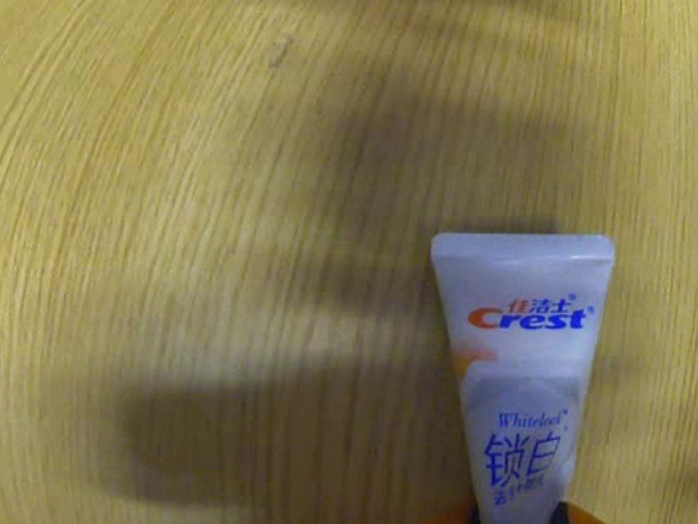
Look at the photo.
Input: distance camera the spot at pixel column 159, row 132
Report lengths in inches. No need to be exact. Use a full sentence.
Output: The camera is separated from the spot at pixel column 159, row 132 by 6 inches.
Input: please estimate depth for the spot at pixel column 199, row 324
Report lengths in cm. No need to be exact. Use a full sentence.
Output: Measured from the camera, the spot at pixel column 199, row 324 is 15 centimetres away.
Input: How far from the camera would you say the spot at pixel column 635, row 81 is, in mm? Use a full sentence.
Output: The distance between the lens and the spot at pixel column 635, row 81 is 181 millimetres.
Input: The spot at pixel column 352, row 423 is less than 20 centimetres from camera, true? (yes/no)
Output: Yes.
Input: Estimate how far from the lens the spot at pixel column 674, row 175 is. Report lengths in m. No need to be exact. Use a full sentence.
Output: In camera coordinates, the spot at pixel column 674, row 175 has a depth of 0.18 metres.
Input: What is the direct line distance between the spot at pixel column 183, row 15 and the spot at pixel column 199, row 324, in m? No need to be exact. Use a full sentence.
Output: The real-world distance between the spot at pixel column 183, row 15 and the spot at pixel column 199, row 324 is approximately 0.12 metres.
